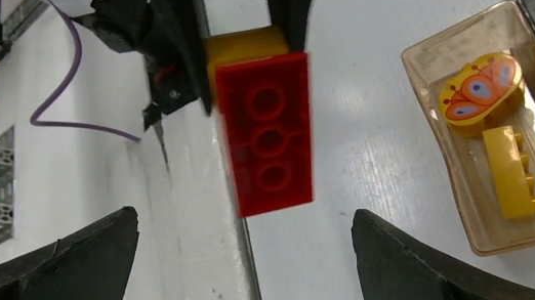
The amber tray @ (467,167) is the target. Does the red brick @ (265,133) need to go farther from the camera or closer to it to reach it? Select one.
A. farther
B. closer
A.
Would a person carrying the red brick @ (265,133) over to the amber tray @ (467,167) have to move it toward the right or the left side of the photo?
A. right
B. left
A.
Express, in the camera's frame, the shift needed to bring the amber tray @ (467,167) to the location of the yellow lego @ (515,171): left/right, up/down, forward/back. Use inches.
right 0.3 inches, down 0.1 inches and back 1.9 inches
